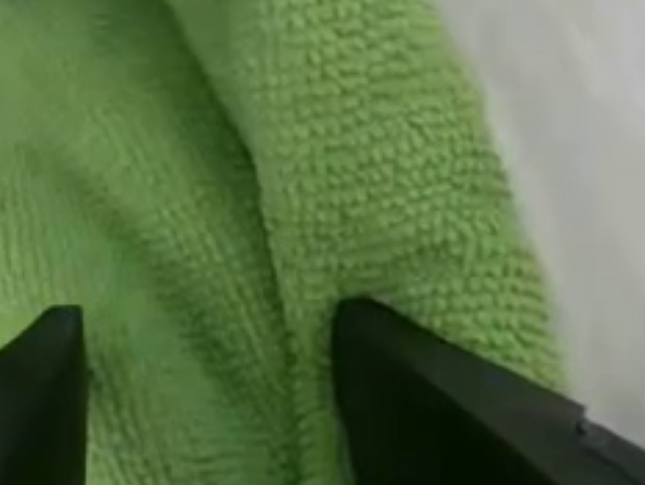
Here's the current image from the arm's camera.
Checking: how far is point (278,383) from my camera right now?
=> roughly 0.114 m
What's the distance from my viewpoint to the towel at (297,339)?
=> roughly 0.109 m
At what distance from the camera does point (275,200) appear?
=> roughly 0.107 m
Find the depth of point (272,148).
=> roughly 0.106 m
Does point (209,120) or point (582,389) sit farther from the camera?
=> point (209,120)
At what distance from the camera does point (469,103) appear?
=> roughly 0.107 m
